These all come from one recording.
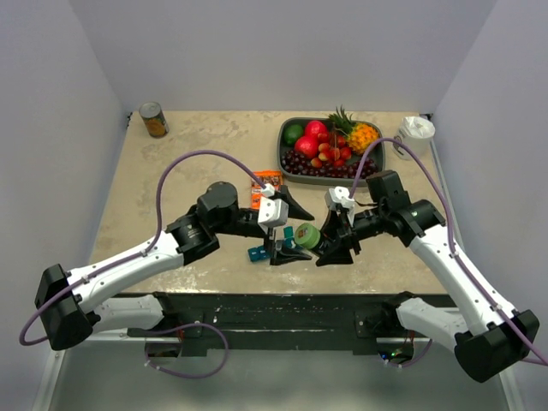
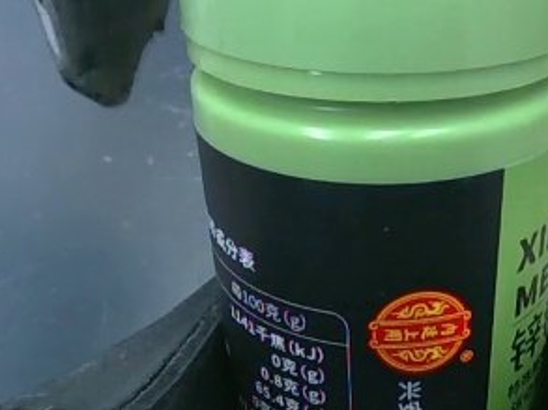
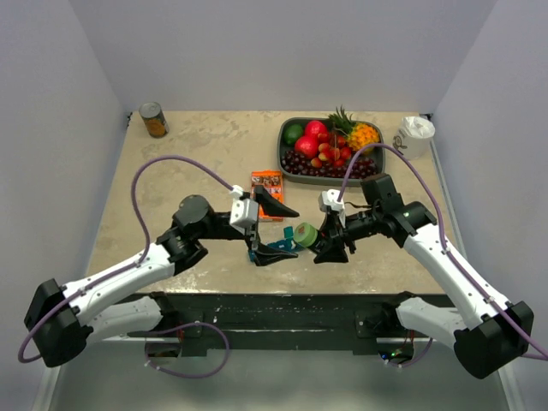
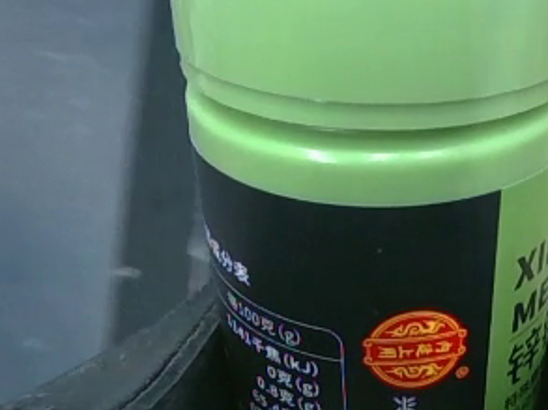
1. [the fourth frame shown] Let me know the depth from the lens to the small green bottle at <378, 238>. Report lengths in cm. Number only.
8.1
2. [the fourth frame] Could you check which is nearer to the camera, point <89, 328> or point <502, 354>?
point <502, 354>
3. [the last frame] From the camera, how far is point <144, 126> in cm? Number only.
41.8
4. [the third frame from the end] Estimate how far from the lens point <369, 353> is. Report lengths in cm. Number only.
8.8
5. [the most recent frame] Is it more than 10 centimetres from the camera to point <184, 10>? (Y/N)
N
